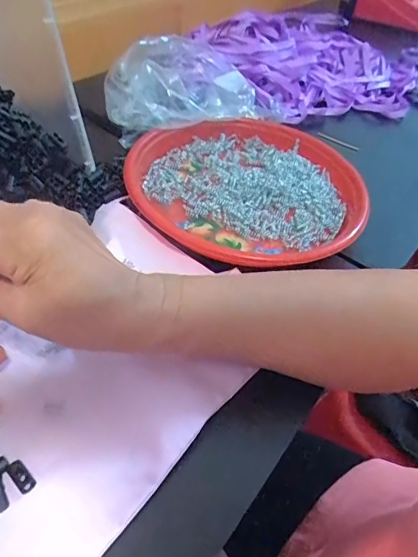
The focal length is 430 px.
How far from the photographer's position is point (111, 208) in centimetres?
39.9

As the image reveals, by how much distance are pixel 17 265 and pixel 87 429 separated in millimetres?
121

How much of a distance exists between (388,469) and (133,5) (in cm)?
74.0

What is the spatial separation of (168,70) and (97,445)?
0.443 m

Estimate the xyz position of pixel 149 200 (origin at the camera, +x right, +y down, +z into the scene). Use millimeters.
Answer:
(-58, -76, 416)

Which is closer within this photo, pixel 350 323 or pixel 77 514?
pixel 77 514

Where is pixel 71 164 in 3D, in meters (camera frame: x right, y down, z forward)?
(-0.131, -0.109, 0.407)

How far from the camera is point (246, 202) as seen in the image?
0.423 metres

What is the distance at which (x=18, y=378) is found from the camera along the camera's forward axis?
0.955 feet

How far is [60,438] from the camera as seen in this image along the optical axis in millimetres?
270

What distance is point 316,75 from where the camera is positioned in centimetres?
60.3

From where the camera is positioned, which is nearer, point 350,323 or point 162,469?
point 162,469

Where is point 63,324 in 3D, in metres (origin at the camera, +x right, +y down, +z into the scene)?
(-0.076, 0.024, 0.223)

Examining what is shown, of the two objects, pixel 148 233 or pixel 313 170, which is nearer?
pixel 148 233

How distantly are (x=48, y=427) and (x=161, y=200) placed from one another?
9.08 inches

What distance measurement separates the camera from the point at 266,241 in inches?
15.62

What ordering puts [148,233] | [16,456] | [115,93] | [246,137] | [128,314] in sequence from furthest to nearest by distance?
[246,137], [115,93], [148,233], [16,456], [128,314]

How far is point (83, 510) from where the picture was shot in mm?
245

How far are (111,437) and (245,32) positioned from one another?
0.544m

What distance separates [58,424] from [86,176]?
9.25 inches

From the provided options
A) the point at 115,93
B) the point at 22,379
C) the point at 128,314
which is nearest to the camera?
the point at 128,314

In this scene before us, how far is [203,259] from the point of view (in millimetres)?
366

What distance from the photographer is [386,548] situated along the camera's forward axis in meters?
0.265
